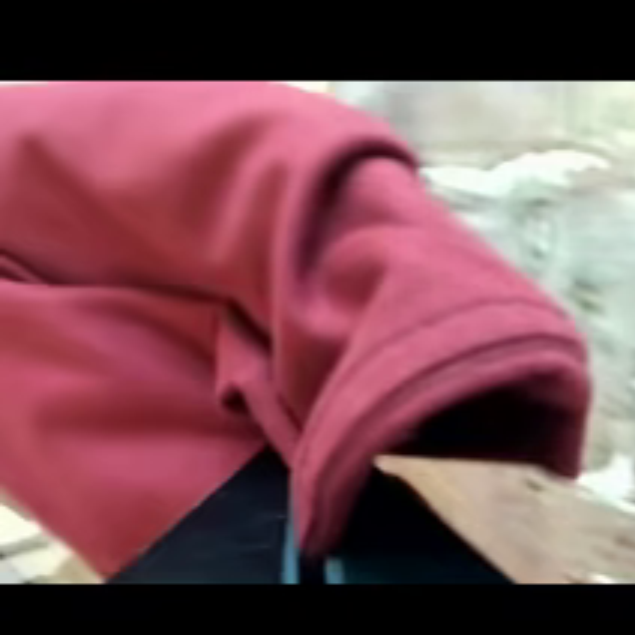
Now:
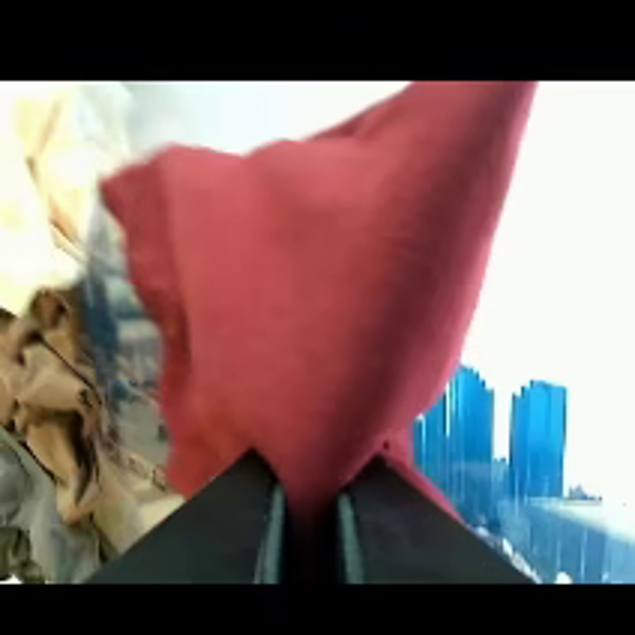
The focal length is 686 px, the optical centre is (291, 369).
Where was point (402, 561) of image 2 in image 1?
on the gripper
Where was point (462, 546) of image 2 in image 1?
on the gripper
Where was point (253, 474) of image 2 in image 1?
on the gripper
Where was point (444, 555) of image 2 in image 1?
on the gripper
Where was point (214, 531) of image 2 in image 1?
on the gripper
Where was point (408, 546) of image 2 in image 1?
on the gripper
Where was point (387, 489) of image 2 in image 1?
on the gripper
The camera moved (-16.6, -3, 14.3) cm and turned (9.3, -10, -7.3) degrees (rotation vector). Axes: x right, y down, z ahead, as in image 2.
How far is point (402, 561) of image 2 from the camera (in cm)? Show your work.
Same point in image 1: it moves with the camera, so can't triangulate
Depth: about 10.4 cm
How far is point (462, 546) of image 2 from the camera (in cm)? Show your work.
Same point in image 1: it moves with the camera, so can't triangulate
Depth: about 10.9 cm
